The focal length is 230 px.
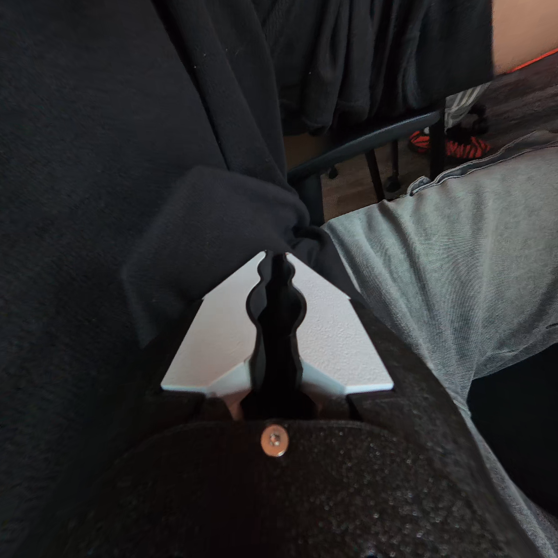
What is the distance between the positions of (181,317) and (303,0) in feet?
0.838

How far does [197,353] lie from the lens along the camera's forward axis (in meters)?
0.073

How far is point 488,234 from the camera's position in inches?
9.24

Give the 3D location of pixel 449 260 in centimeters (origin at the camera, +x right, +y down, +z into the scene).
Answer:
(16.7, -1.8, 23.0)

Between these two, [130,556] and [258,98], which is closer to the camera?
[130,556]

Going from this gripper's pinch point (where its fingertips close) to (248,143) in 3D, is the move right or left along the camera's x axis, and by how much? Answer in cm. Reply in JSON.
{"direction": "left", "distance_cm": 2.1}

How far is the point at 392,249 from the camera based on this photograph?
0.248m

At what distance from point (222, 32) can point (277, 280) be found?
0.543 ft

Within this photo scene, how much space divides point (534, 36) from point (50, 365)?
1.063 feet

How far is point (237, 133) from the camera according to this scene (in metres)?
0.160

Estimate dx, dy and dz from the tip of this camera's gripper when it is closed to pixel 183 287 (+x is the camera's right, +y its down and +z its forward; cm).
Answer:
(-4.9, 2.0, -2.9)

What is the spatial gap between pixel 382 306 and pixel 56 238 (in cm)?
22.2

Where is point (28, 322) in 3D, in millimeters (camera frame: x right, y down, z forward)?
(-94, 16, 88)

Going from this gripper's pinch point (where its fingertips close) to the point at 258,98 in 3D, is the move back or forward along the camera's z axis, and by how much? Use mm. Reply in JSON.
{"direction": "forward", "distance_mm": 23}

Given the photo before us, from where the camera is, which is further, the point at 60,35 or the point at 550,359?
the point at 550,359

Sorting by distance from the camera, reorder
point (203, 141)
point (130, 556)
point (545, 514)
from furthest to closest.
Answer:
point (545, 514) → point (203, 141) → point (130, 556)

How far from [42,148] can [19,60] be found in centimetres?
3.4

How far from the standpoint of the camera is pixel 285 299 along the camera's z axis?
0.131 metres

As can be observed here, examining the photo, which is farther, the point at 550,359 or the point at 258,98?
the point at 550,359

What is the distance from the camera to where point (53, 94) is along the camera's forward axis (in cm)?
9.9

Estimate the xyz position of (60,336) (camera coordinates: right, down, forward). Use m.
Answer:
(-0.087, 0.023, 0.093)

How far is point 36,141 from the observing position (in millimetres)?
96

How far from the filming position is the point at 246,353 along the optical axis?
2.87 inches

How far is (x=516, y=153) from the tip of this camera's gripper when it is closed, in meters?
0.365

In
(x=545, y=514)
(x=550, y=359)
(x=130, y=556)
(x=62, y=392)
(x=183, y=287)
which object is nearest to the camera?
(x=130, y=556)

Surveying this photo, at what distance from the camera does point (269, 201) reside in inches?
6.78

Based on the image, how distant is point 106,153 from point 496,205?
0.342 m
